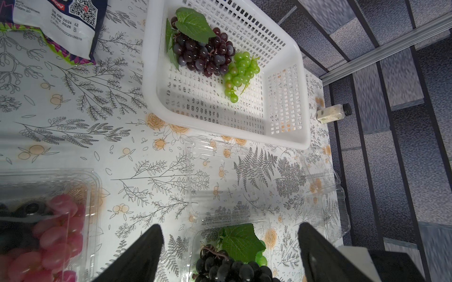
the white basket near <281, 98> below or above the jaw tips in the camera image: above
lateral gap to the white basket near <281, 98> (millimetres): 141 right
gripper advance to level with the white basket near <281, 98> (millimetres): 357
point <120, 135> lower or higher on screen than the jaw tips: higher
